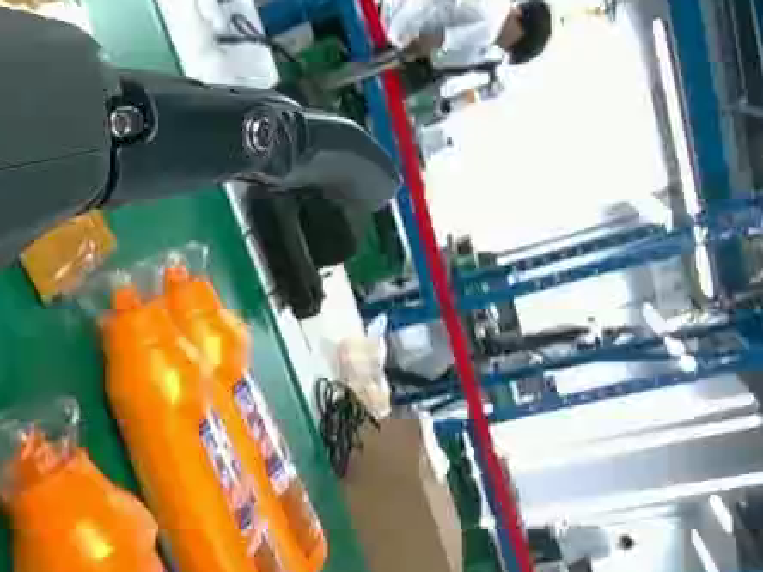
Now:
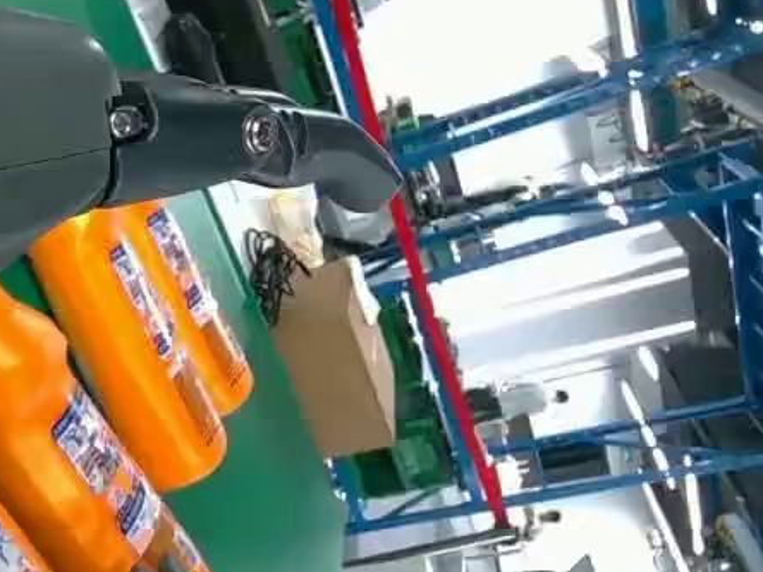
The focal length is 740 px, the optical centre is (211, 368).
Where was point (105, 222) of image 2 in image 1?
[195, 393]
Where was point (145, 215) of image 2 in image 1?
[230, 383]
